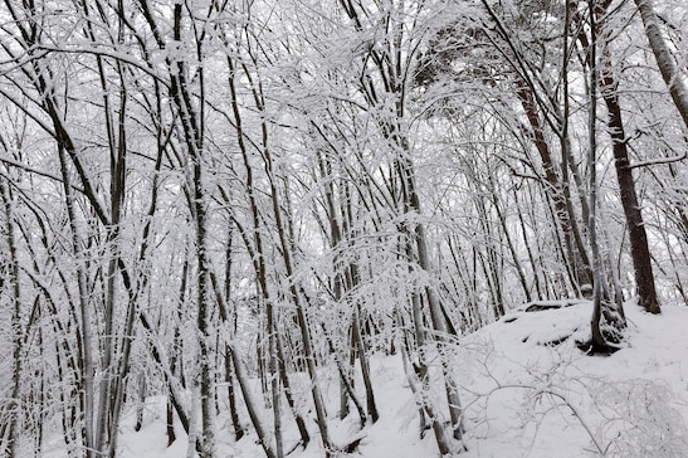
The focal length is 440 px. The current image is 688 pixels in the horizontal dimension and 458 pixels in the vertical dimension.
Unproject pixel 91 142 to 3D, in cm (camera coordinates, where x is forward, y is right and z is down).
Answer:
(565, -327, -111)

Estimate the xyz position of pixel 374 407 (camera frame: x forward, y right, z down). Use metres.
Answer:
(8.63, 0.59, 3.47)

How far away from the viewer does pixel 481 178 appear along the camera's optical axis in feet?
42.6

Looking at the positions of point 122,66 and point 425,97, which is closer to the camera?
point 122,66

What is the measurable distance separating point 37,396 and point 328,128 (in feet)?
45.1

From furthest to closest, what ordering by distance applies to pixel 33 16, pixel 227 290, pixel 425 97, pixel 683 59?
pixel 227 290, pixel 425 97, pixel 33 16, pixel 683 59

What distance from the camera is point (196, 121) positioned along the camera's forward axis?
4314mm

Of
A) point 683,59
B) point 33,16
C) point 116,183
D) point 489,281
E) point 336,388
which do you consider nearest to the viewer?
point 683,59

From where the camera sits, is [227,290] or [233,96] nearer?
[233,96]

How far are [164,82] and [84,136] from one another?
3.46 m

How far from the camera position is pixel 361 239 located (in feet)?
18.8

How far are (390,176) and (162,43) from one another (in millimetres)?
3555

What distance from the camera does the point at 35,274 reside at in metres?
5.56

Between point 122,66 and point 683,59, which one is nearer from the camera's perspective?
point 683,59

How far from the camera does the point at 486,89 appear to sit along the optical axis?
6357 millimetres

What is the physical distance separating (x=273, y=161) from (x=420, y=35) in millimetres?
2855

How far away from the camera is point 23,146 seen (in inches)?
302

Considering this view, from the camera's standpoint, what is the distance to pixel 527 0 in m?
6.56

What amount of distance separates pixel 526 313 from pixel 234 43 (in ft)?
22.6

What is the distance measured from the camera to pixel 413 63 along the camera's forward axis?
19.5 ft

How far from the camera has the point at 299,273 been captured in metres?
5.28

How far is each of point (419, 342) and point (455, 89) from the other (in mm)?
3634

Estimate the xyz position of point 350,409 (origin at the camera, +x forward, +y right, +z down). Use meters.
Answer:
(10.13, 0.14, 4.13)
